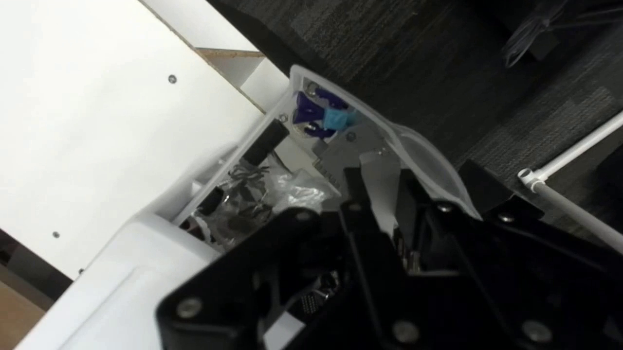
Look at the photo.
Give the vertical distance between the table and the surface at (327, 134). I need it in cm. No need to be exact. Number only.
12

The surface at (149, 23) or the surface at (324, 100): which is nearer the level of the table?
surface at (149, 23)

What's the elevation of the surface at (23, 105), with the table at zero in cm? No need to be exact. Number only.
0

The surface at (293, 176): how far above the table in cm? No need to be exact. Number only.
12

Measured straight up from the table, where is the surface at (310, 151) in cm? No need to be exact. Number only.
12

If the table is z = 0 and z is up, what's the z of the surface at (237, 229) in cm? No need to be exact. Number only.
13

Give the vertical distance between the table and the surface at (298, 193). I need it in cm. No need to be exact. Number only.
12

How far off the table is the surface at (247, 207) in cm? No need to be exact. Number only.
13

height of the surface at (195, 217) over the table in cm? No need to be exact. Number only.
15

